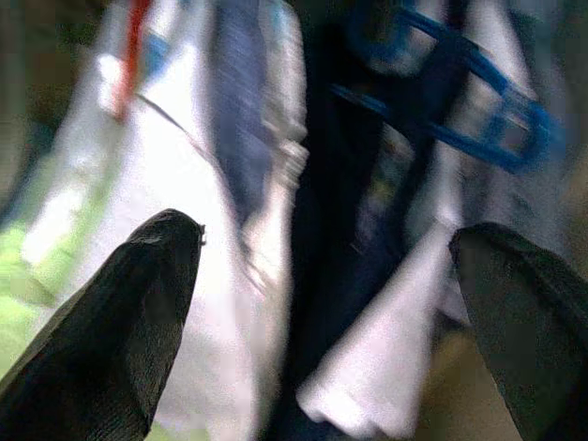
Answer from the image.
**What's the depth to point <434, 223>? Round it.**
Depth: 25 cm.

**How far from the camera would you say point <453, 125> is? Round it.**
It's 24 cm away.

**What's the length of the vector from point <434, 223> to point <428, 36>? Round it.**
The distance is about 13 cm.

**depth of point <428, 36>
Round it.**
Point <428, 36> sits about 26 cm away.

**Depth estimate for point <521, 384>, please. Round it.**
Maybe 8 cm.

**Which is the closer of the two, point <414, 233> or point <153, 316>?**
Point <153, 316> is the nearer one.

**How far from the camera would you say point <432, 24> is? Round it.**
26 cm, roughly.

